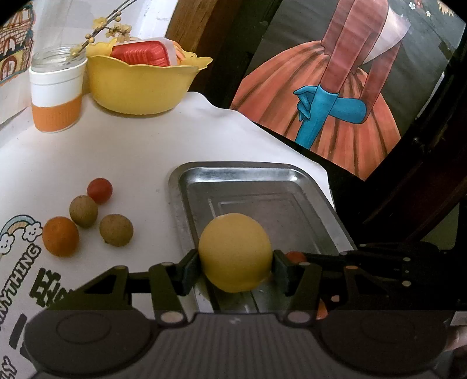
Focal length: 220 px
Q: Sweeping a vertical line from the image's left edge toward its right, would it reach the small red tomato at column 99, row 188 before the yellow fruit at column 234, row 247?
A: Yes.
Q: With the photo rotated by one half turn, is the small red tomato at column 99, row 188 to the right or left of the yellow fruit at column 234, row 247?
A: Right.
